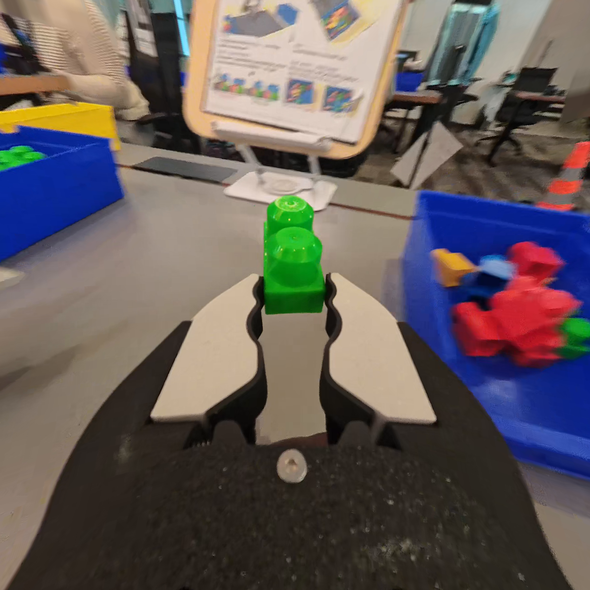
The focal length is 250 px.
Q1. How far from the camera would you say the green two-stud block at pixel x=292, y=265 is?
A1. 11.3 cm.

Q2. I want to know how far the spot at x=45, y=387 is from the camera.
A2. 22.4 cm.

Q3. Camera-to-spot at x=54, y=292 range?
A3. 30.8 cm.

